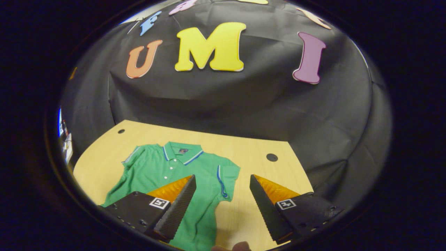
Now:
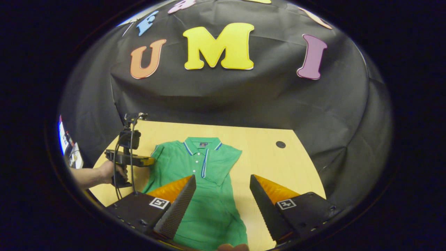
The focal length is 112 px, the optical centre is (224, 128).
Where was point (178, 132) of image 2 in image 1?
[161, 136]
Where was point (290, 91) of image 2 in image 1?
[286, 96]
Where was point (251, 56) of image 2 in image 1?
[241, 56]
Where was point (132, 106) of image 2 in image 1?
[125, 105]
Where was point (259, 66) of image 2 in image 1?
[250, 67]
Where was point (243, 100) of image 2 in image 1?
[232, 105]
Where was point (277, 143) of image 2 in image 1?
[268, 155]
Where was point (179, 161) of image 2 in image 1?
[154, 165]
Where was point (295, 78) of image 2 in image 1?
[291, 82]
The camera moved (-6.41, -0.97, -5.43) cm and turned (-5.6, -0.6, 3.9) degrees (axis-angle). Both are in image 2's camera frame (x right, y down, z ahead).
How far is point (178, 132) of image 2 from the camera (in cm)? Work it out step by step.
In image 1: (161, 136)
Lens distortion: too large to triangulate
Depth ~ 56.0 cm
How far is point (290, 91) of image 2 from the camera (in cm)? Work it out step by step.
In image 1: (286, 96)
Lens distortion: too large to triangulate
Depth ~ 46.4 cm
